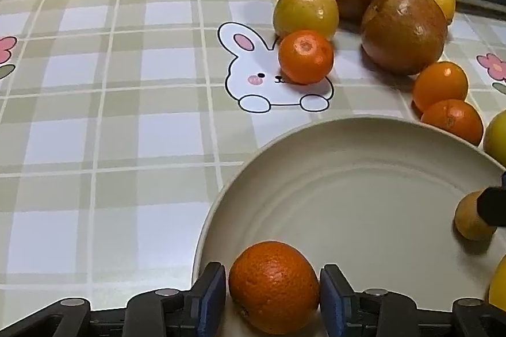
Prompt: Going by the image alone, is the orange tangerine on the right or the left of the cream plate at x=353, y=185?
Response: left

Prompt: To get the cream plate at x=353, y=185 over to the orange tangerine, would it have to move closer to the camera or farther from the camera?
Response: closer

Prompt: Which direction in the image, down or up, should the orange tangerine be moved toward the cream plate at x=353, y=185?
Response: up

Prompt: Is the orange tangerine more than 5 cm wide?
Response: no

